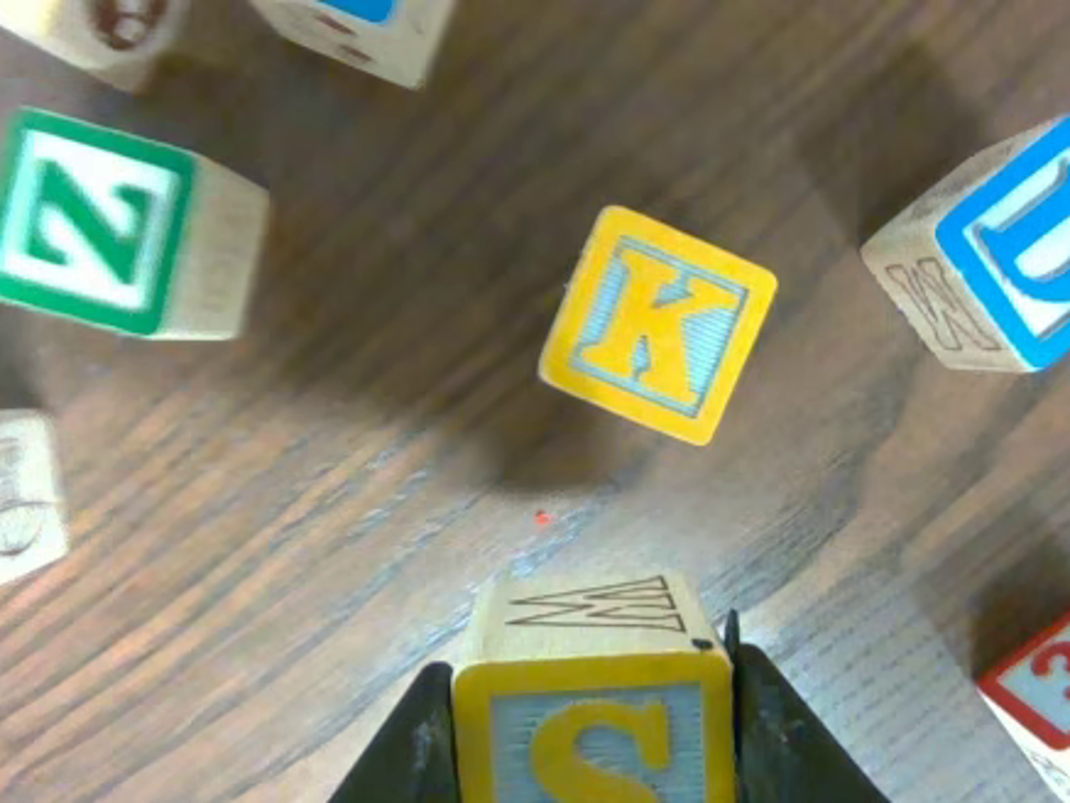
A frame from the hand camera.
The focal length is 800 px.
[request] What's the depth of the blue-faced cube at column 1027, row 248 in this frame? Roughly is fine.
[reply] 13 cm.
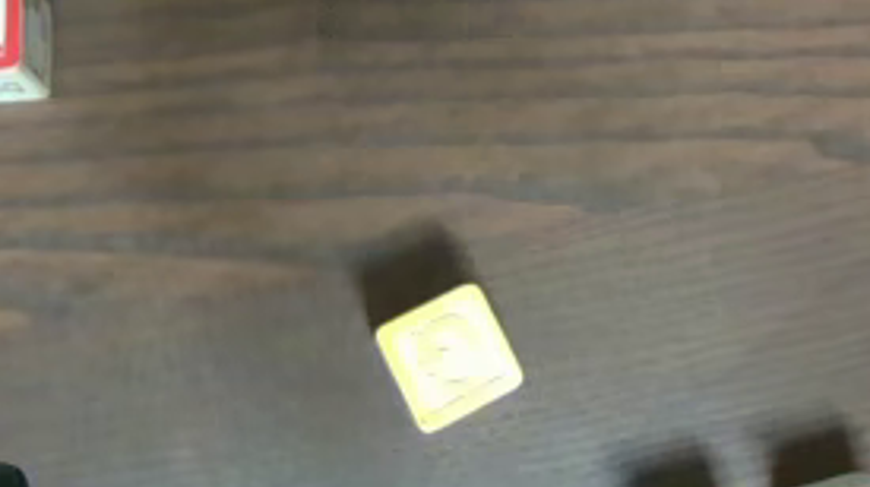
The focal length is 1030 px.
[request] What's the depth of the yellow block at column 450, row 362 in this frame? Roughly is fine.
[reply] 27 cm.
